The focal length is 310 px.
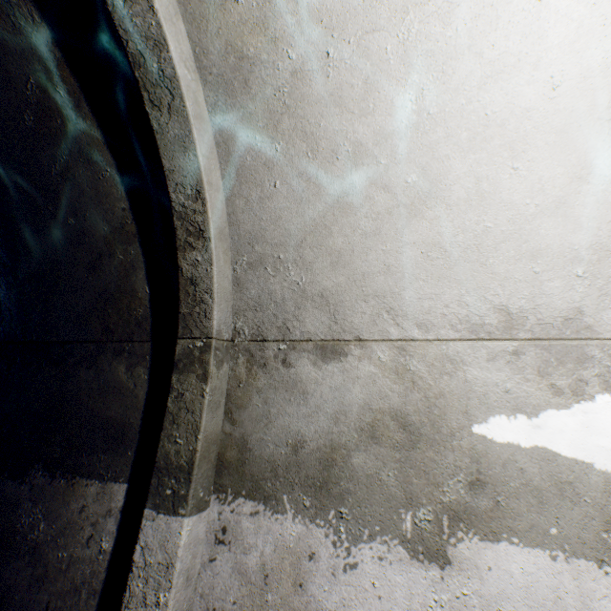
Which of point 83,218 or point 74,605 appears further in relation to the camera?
point 83,218

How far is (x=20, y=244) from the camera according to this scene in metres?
2.54

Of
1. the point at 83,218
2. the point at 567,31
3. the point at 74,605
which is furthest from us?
the point at 83,218

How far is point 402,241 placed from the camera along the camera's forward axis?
1.83 metres

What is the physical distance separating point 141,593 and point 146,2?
9.31ft

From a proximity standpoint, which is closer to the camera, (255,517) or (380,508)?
(380,508)

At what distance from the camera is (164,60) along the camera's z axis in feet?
5.23

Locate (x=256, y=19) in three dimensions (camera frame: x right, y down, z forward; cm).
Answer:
(-26, -150, 160)

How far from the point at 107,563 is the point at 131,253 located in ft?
6.43

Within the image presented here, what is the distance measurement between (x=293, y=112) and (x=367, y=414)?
70.8 inches

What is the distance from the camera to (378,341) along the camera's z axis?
6.01 ft

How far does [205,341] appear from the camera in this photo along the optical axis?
6.14 feet

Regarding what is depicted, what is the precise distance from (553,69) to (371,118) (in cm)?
86

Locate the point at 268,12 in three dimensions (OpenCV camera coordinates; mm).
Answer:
(-190, -1511, 1577)

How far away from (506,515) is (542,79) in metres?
2.11

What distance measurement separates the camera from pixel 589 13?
137cm

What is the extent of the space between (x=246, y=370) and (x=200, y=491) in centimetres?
70

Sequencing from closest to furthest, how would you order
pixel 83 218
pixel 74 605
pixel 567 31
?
pixel 567 31 → pixel 74 605 → pixel 83 218

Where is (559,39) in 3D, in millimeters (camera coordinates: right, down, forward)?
(1190, -1243, 1429)

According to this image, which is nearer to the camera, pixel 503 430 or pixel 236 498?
pixel 503 430

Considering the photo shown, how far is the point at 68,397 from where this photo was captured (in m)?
2.27

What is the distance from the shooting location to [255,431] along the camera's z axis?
6.08 feet

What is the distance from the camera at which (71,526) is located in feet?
6.23
